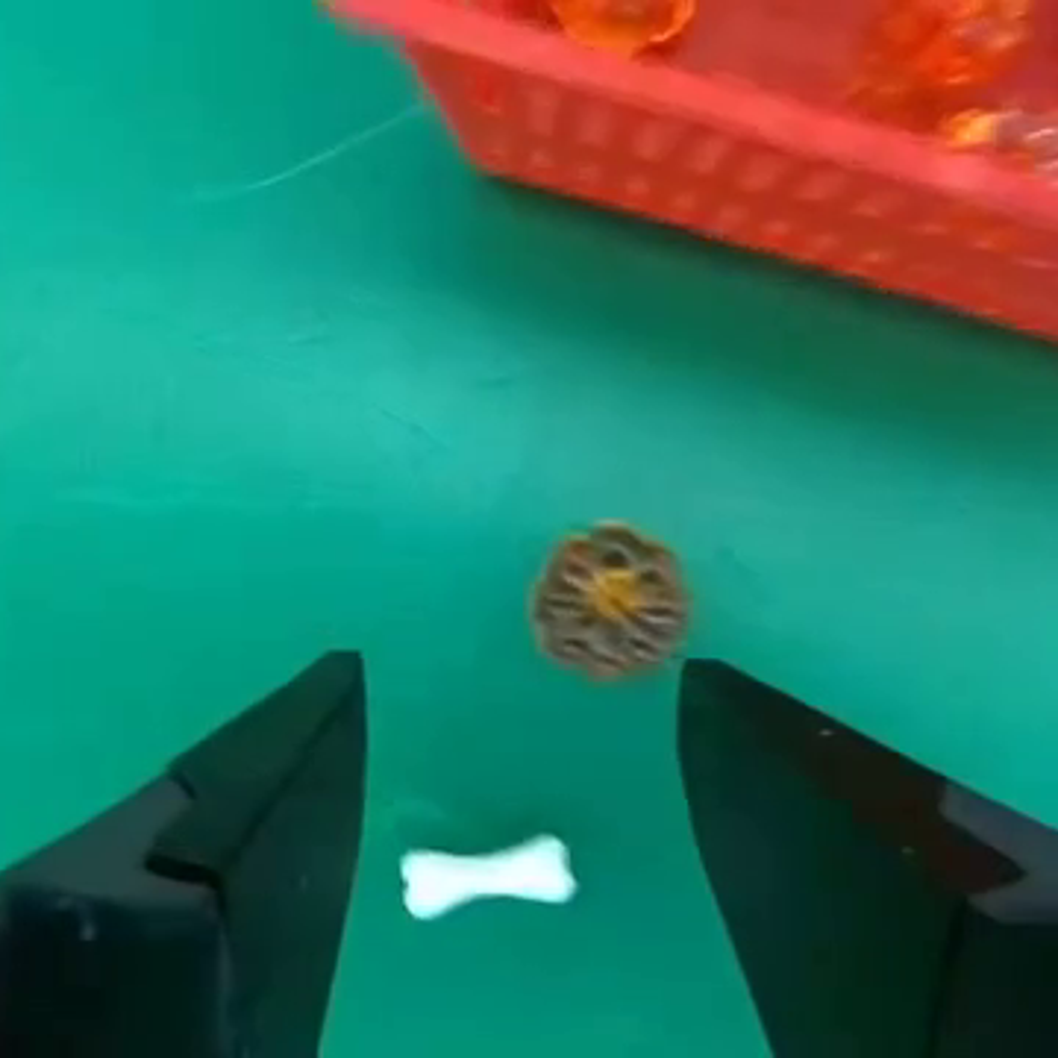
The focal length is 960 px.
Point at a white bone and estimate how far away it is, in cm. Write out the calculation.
Position in the image: (489, 877)
Endpoints: (405, 887), (571, 868)
Size in pixels = √((571 - 405)² + (887 - 868)²) = 167 px
Physical size ≈ 2.6 cm
Distance from the camera = focal length · physical size / size in pixels = 960 · 2.6 / 167 = 14.9 cm
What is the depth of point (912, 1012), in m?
0.063
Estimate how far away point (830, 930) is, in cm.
7.3
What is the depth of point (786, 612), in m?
0.146
